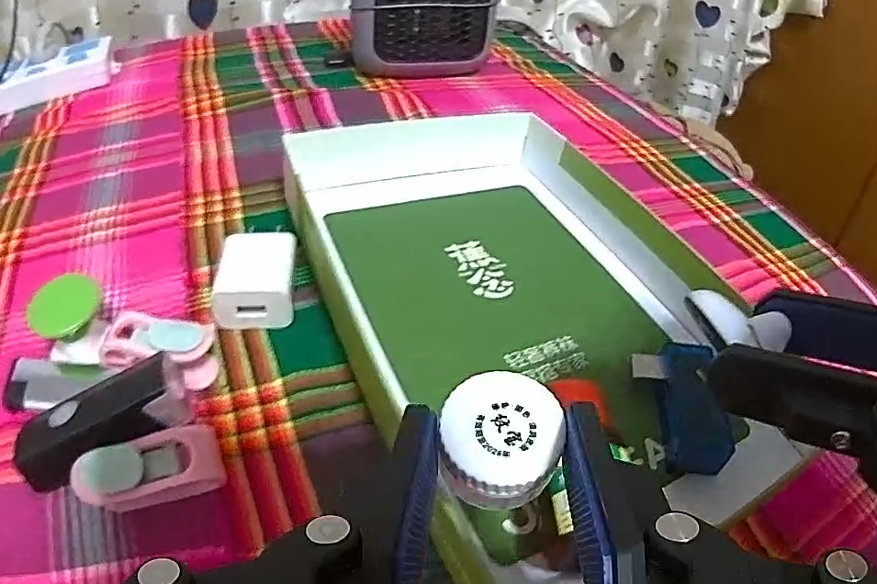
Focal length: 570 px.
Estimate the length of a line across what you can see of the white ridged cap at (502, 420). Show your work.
True span: about 3.0 cm
Edge pixels: (502, 372), (502, 509)
Span in pixels = 509 - 372 = 137 px
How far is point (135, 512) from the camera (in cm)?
14.4
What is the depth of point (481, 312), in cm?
23.8
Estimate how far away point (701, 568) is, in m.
0.067
